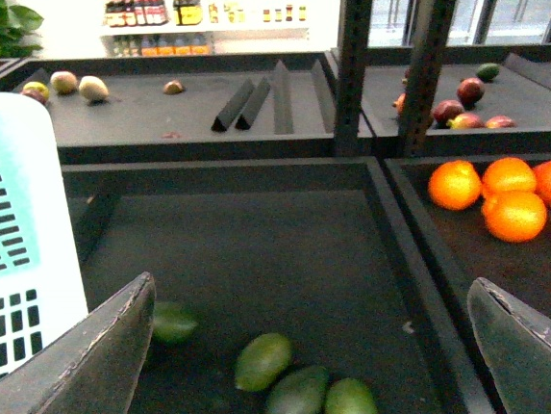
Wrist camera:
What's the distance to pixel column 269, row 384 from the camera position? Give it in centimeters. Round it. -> 48 cm from the camera.
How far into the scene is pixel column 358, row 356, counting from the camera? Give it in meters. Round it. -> It's about 0.53 m away.
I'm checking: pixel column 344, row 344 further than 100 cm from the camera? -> No
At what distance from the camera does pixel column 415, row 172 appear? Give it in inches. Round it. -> Pixel column 415, row 172 sits about 32 in away.
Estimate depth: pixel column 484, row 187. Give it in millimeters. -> Its depth is about 763 mm.
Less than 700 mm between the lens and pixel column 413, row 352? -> Yes
